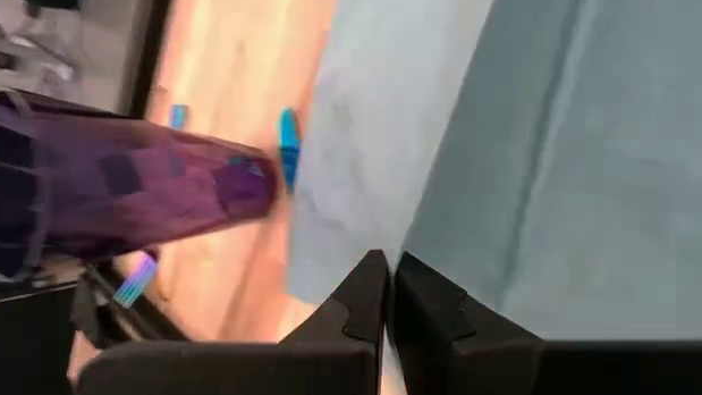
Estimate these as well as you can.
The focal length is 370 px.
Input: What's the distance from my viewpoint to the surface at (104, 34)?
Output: Close to 187.1 cm.
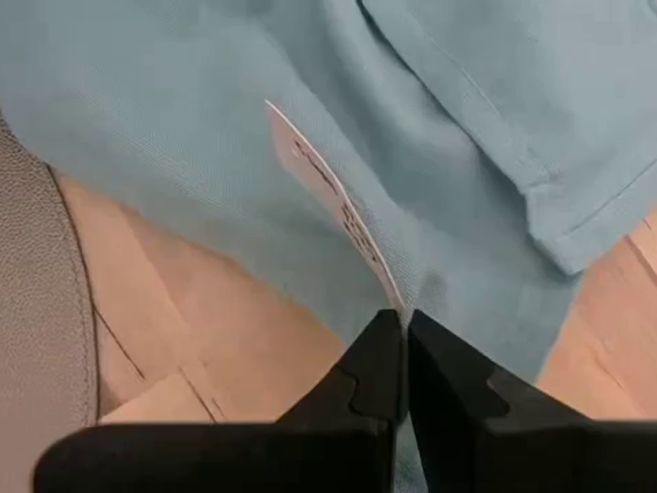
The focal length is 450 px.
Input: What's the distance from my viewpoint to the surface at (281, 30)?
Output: Close to 18.5 cm.
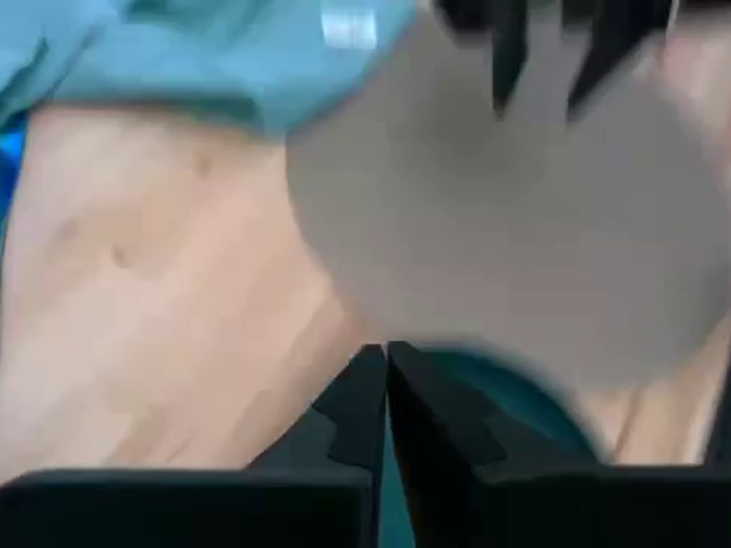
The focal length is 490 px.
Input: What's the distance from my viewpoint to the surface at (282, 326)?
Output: Close to 34.2 cm.
